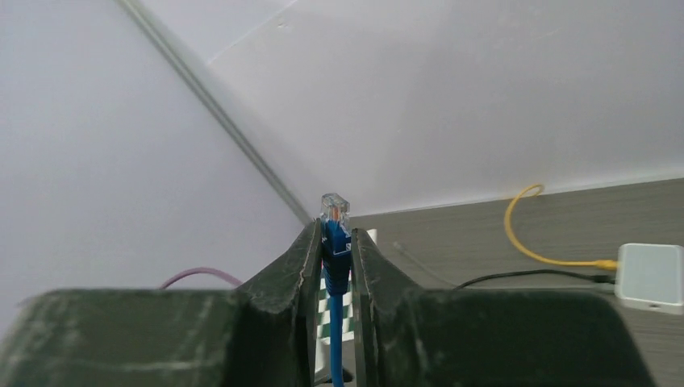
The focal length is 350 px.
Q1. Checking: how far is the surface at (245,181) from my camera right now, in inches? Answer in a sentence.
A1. The estimated depth of the surface at (245,181) from the camera is 41.9 in.

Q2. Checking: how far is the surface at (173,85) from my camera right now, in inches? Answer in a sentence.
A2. The estimated depth of the surface at (173,85) from the camera is 36.4 in.

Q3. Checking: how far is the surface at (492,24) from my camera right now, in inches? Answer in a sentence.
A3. The estimated depth of the surface at (492,24) from the camera is 23.0 in.

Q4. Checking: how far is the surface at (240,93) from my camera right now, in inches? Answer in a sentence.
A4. The estimated depth of the surface at (240,93) from the camera is 37.2 in.

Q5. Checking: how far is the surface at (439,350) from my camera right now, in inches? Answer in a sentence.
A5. The estimated depth of the surface at (439,350) from the camera is 1.2 in.

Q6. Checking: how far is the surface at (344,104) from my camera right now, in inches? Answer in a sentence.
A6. The estimated depth of the surface at (344,104) from the camera is 32.5 in.

